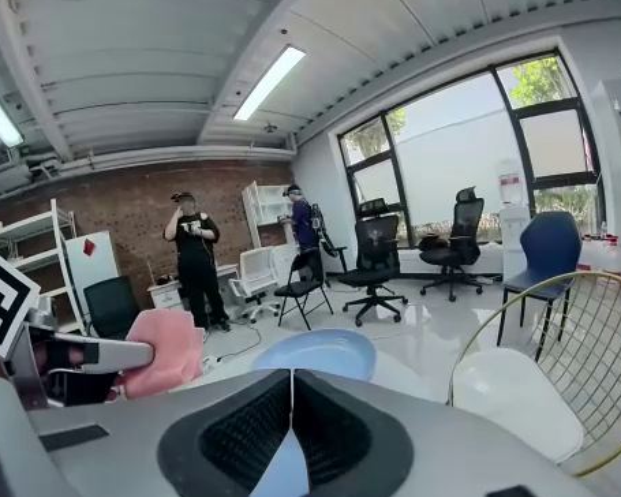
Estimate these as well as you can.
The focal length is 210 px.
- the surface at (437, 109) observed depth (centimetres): 226.5
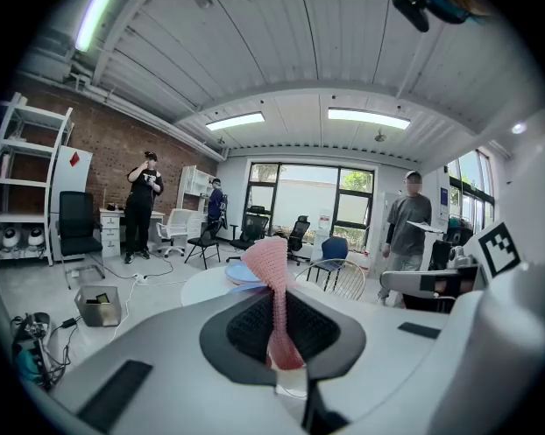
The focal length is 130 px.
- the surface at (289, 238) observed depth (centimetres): 300.7
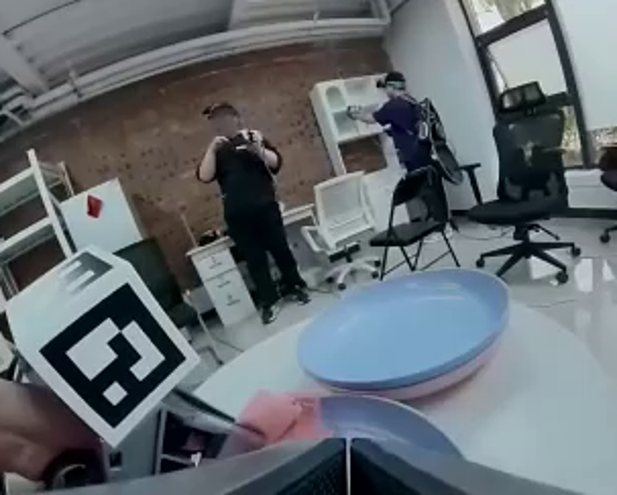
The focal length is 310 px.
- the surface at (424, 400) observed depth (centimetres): 23.7
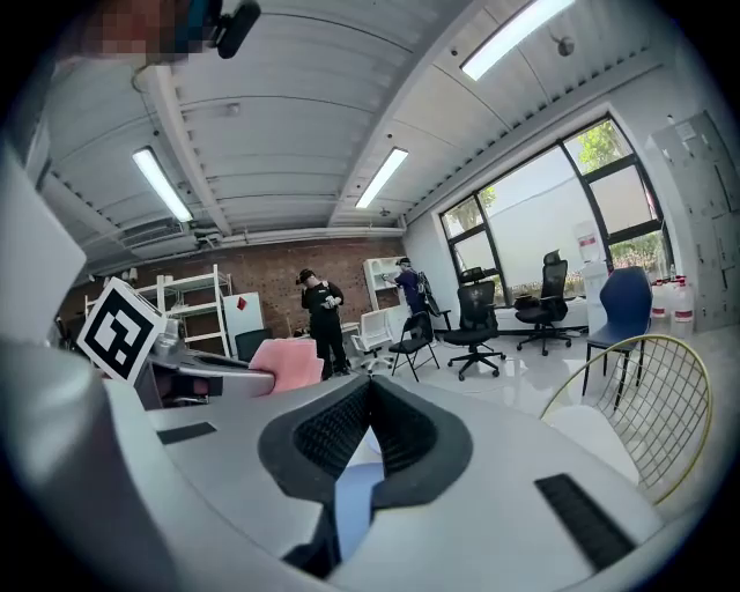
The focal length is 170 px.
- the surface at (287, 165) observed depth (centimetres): 178.0
